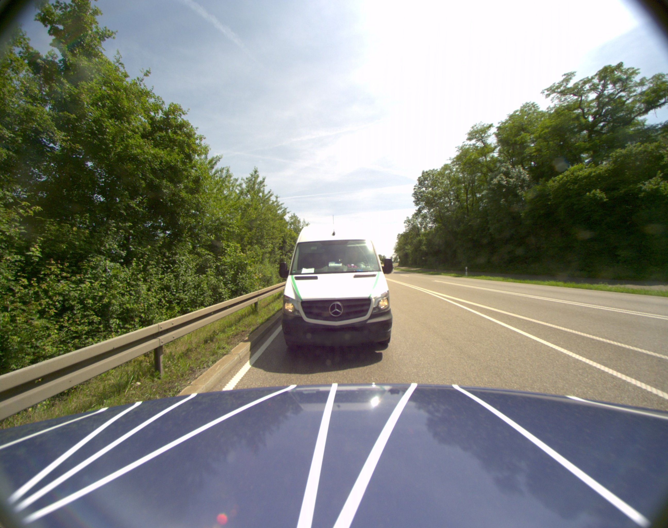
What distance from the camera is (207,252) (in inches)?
410

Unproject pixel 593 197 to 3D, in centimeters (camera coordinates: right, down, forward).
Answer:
(1816, -488, 1647)

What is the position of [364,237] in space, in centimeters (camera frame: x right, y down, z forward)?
(67, -67, 545)

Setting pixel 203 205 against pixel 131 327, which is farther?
pixel 203 205

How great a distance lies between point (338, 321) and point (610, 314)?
30.2 feet

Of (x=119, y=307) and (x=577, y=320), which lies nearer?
(x=119, y=307)

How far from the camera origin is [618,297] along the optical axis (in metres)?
10.0

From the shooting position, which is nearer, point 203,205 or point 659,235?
point 203,205

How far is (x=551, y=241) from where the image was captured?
2290cm

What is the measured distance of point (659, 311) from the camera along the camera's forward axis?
7443mm

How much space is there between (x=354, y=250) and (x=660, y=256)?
72.4ft

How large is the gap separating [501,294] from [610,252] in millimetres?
15465

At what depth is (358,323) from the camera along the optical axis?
12.0 feet

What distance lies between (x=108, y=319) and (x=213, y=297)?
3.93 m

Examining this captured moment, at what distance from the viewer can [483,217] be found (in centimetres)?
3409

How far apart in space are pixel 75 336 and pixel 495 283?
21.7m

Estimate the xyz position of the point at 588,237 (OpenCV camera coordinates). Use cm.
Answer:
(1980, -227, 1834)

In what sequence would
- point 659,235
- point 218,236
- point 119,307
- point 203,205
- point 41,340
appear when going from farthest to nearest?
1. point 659,235
2. point 218,236
3. point 203,205
4. point 119,307
5. point 41,340

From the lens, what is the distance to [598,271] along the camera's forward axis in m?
17.9

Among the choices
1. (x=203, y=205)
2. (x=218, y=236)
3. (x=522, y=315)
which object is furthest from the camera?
(x=218, y=236)

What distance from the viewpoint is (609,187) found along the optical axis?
16.9 meters

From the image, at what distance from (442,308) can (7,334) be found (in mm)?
10311

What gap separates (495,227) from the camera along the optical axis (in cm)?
2651
